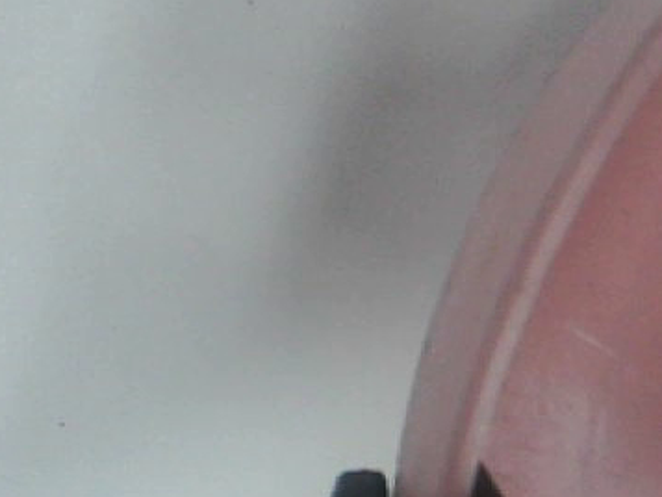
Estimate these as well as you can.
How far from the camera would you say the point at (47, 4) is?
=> Around 17.5 cm
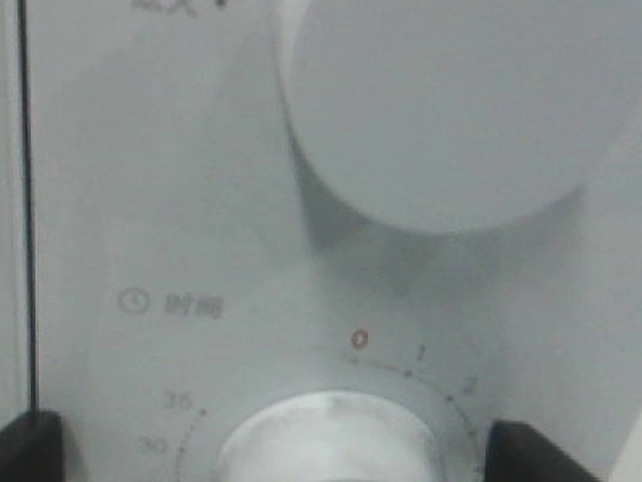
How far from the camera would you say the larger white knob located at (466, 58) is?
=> Around 7.9 cm
